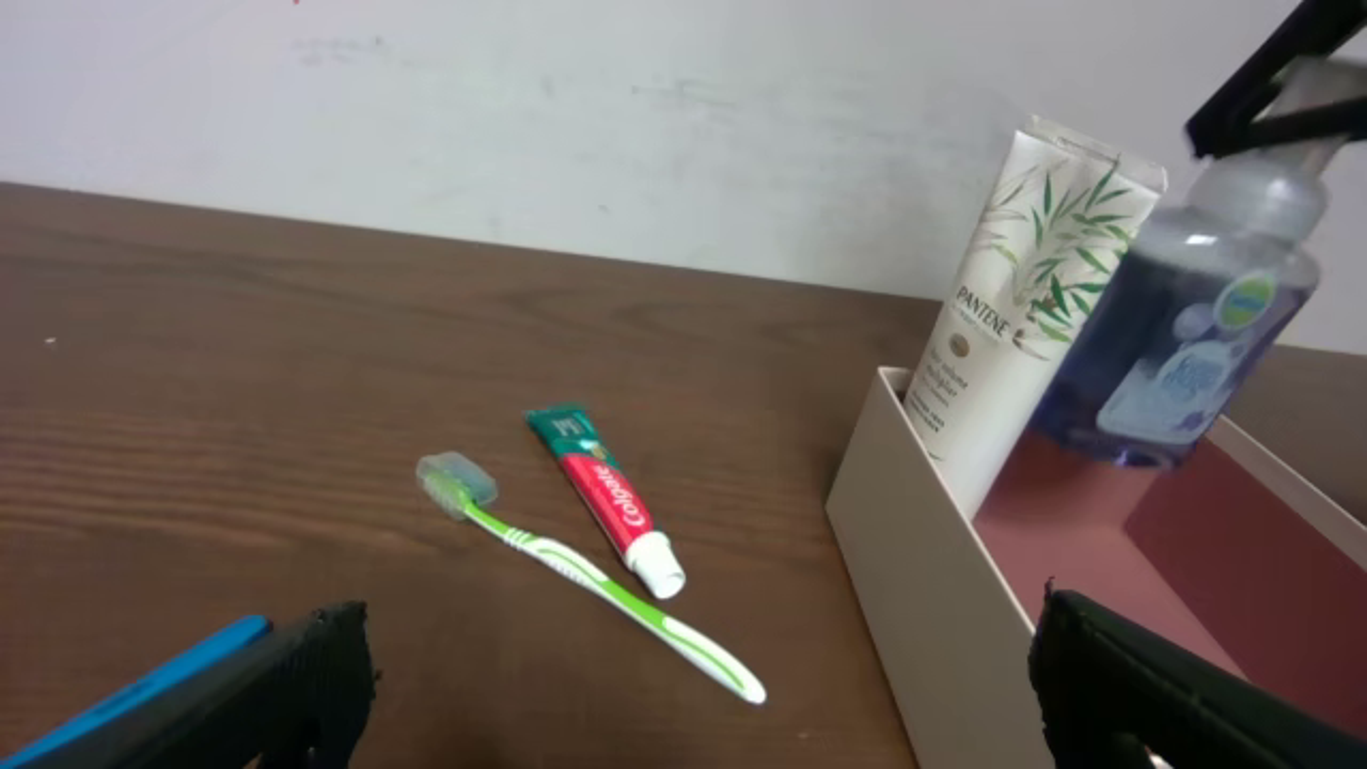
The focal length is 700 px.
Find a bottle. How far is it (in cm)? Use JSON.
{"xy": [1218, 276], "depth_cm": 24.7}
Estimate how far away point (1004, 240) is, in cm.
26.0
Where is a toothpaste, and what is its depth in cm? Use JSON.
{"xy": [562, 426], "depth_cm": 37.5}
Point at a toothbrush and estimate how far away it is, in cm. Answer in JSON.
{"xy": [458, 483], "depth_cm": 32.4}
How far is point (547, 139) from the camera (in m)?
0.546
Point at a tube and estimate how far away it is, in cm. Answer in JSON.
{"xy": [1075, 193], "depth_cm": 23.6}
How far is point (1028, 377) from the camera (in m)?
0.256
